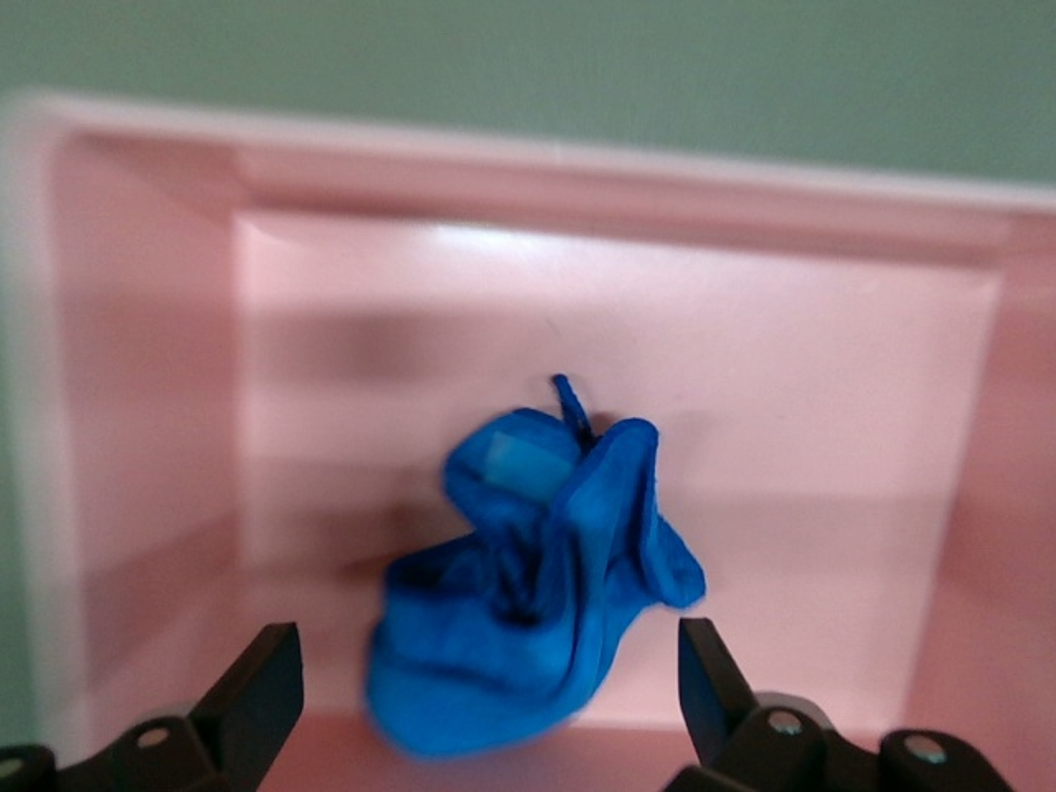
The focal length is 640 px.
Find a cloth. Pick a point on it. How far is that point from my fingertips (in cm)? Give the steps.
Where the fingertips would meet: pixel (490, 631), depth: about 16.4 cm
Cloth: pixel (537, 588), depth: about 23.7 cm
Ahead = object depth - fingertip depth = 23.7 - 16.4 = 7.3 cm
Right of the fingertips: about 1.3 cm
Down from the fingertips: about 1.1 cm
Distance = sqrt(ahead^2 + right^2 + down^2) = sqrt(7.3^2 + 1.3^2 + 1.1^2) = 7.5 cm
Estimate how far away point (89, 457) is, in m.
0.18
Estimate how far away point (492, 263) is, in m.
0.24
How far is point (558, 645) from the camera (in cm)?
23.3
